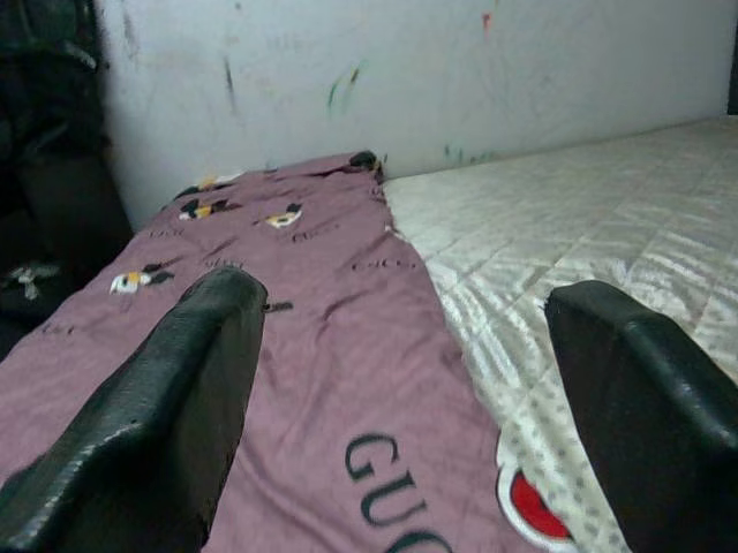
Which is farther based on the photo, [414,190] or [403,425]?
[414,190]

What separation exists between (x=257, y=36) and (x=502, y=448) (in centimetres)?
124.0

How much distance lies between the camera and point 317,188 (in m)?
1.19

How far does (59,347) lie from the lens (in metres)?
0.66

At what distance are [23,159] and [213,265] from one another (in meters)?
0.48

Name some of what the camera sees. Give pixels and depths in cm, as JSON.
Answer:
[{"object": "lettering", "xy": [386, 477], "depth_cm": 34.2}]

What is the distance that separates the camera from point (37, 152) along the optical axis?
0.96 meters

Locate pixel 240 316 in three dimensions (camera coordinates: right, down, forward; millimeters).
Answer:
(-23, 7, 82)

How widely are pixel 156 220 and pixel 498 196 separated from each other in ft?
2.79

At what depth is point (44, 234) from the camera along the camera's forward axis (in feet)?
3.39

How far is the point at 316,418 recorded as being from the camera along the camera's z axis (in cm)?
41.5

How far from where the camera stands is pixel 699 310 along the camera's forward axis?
1.677 ft

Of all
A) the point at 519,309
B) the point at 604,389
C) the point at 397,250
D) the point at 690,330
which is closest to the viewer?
the point at 604,389

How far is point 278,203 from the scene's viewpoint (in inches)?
45.10

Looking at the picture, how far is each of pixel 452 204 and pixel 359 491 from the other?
782 mm

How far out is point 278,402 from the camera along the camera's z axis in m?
0.45

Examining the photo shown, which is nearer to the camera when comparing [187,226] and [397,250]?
[397,250]

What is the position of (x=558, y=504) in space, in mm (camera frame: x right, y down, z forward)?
(133, 163, 330)
